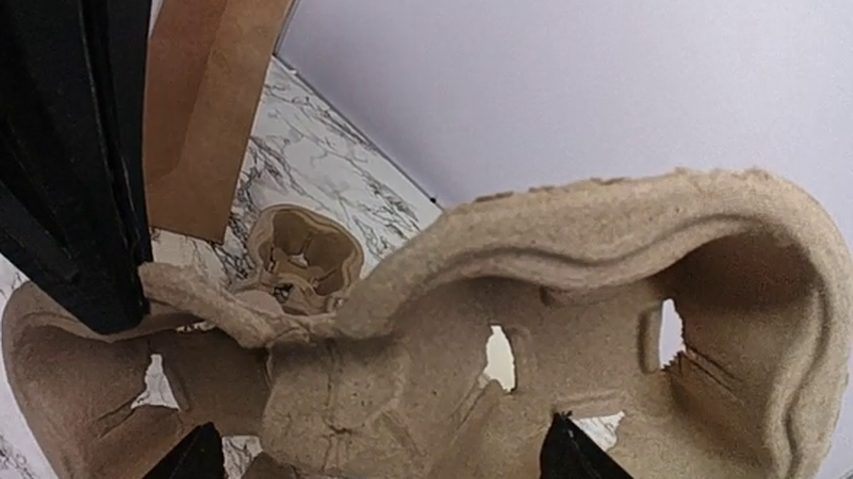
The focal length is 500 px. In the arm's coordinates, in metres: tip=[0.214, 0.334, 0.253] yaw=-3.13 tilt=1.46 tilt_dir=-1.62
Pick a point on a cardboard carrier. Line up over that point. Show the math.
Cardboard carrier: pixel (369, 391)
Spot straight below the gripper: (383, 452)
Gap right in the image ~ -0.008 m
Gap up in the image ~ 0.008 m
Image right, in the arm's axes = (cos(yaw), sin(yaw)) = (cos(-3.13), sin(-3.13)) = (-1.000, -0.012)
Image up, in the arm's axes = (-sin(yaw), cos(yaw)) = (0.012, -1.000)
Move = gap right * image right + gap up * image up = -0.008 * (-1.000, -0.012) + 0.008 * (0.012, -1.000) = (0.008, -0.008) m
Target = tip + move = (0.214, 0.334) + (0.008, -0.008) = (0.222, 0.326) m
Distance to move = sqrt(0.008**2 + (-0.008)**2) = 0.011 m
Already lined up (within 0.02 m)? 0.011 < 0.02, so yes
